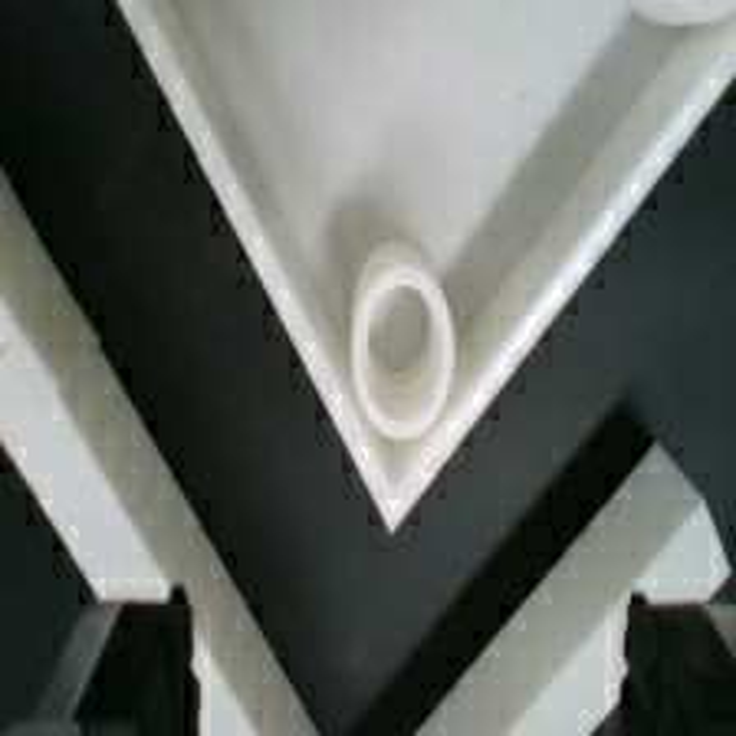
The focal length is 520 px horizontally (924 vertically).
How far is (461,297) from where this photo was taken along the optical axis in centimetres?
18.8

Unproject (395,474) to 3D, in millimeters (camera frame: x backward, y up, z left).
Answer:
(-172, -21, -8)

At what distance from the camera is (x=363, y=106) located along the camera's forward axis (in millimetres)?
176

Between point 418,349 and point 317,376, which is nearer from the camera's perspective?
point 317,376

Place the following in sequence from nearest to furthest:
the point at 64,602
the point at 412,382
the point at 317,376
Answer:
the point at 317,376 < the point at 412,382 < the point at 64,602

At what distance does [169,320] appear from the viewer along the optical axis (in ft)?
0.610

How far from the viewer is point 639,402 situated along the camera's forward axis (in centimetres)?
19.9

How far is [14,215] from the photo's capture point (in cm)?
17.4

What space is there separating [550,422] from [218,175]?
129 millimetres

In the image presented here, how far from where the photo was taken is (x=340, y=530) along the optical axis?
0.202 m

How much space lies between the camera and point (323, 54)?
173 mm

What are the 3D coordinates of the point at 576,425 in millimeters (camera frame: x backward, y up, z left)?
(-199, -14, -78)

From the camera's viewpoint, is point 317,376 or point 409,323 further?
point 409,323

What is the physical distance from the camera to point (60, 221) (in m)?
0.179

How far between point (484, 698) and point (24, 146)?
0.648 ft

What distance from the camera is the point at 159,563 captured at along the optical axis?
17.2 cm

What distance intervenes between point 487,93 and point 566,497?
0.305 ft

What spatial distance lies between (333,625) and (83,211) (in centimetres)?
12.5

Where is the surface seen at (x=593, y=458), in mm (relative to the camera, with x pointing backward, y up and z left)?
(-201, -21, -85)

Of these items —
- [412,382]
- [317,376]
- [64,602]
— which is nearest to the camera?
[317,376]

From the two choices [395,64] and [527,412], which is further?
[527,412]

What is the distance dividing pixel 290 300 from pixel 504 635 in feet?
0.388

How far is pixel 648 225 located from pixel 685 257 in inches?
0.65
